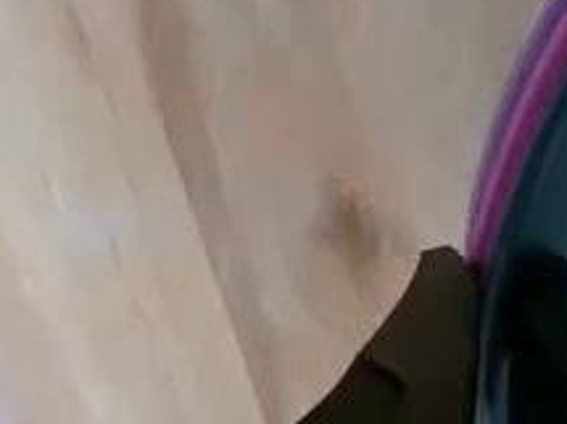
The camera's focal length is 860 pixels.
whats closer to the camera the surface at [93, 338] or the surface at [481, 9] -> surface at [481, 9]
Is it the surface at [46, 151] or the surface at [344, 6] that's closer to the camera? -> surface at [344, 6]
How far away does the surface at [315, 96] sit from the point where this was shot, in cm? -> 15.2
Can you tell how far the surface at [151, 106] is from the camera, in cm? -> 16.1
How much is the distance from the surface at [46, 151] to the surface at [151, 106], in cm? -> 2.6
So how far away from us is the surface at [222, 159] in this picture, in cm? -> 16.4
